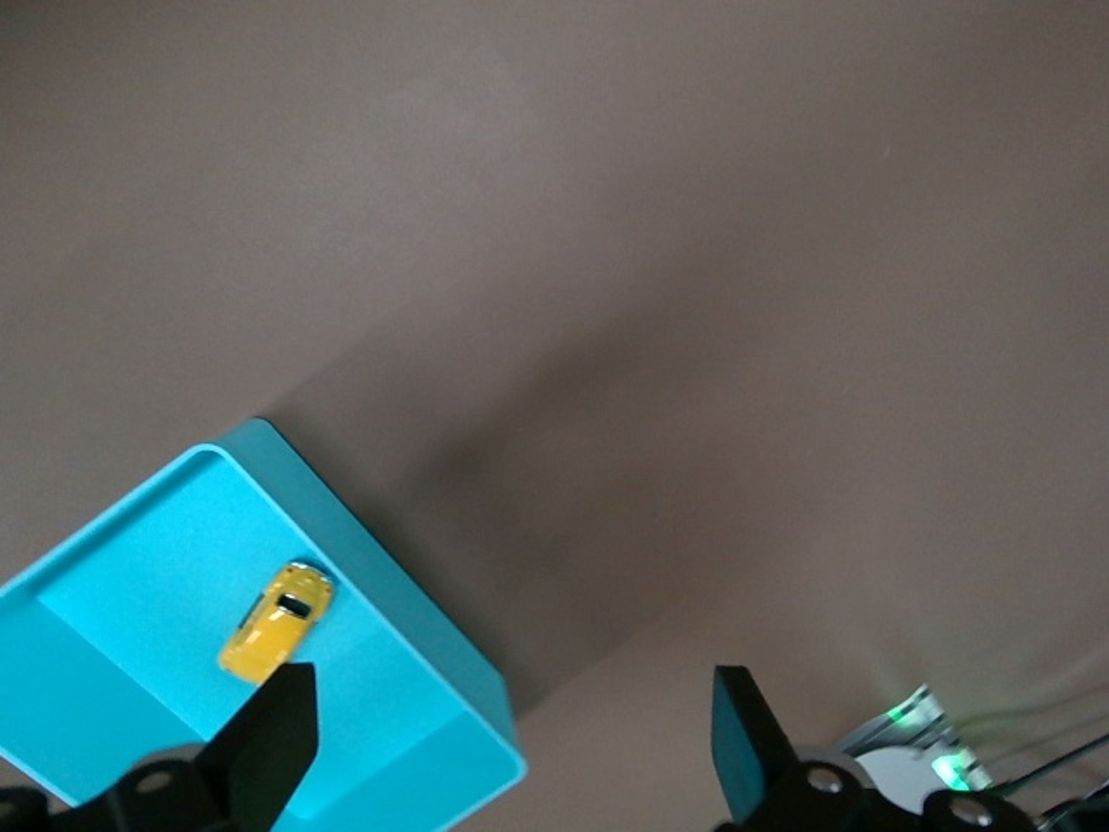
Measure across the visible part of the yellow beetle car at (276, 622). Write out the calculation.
Real size ≈ 4.2 cm
Edge pixels: (254, 607), (301, 640)
Size in the image = √((301 − 254)² + (640 − 607)²) = 57 px
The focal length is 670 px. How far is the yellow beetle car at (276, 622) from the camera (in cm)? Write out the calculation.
Depth = focal length × real size / size in the image = 670 × 4.2 / 57 = 49.4 cm
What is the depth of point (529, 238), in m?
0.48
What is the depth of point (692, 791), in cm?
64.0
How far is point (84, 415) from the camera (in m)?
0.47
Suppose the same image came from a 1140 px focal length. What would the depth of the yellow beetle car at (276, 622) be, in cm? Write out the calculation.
Depth = focal length × real size / size in the image = 1140 × 4.2 / 57 = 84.0 cm
